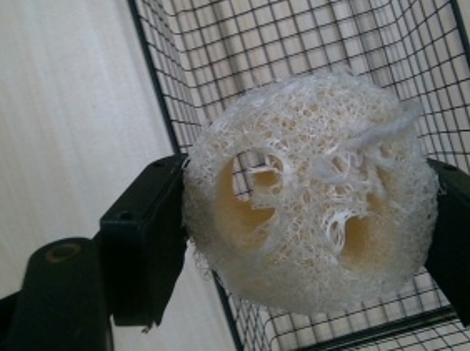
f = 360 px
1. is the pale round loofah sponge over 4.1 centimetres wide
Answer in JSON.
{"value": true}
